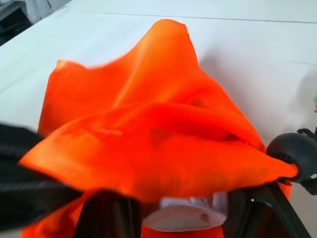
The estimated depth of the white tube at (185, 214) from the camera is 0.072 meters.
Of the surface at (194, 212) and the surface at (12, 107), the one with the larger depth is the surface at (12, 107).
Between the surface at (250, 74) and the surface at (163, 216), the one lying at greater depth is the surface at (250, 74).
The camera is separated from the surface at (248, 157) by 0.064 meters.
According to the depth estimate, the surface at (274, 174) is 0.064 meters from the camera.
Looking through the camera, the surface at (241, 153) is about 0.065 meters away.
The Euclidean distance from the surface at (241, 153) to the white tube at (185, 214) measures 0.029 meters.
